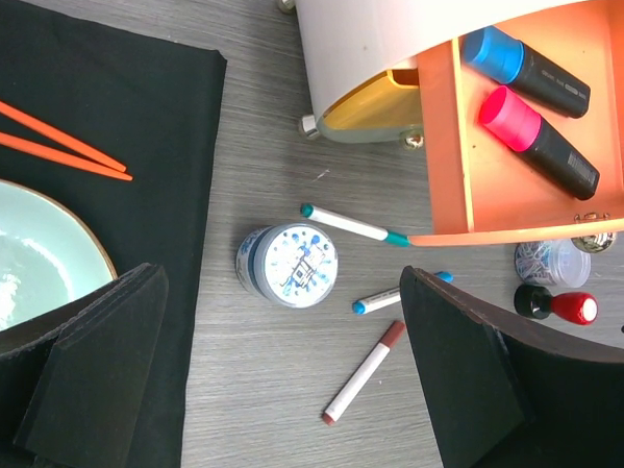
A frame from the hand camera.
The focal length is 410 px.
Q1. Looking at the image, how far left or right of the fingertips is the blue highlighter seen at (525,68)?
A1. To line the gripper up with the blue highlighter seen at (525,68), it needs to move 14.1 centimeters right.

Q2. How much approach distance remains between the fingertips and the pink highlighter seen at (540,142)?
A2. Counting only the direction the gripper points, the pink highlighter seen at (540,142) is ahead of the jaw tips by 10.8 centimeters.

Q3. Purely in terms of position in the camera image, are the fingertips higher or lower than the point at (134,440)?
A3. In the camera image, the fingertips appear higher than the point at (134,440).

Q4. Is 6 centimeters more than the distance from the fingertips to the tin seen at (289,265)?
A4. no

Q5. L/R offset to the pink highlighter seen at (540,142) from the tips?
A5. The sideways correction needed to align the end effector with the pink highlighter seen at (540,142) is 15.2 centimeters right.

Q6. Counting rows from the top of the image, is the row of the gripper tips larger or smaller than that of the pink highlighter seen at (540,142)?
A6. The row number is larger for the gripper tips.

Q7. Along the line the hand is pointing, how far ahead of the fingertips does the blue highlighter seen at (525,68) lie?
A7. Moving straight along its axis, the tool tip reaches the level of the blue highlighter seen at (525,68) after 13.8 centimeters.

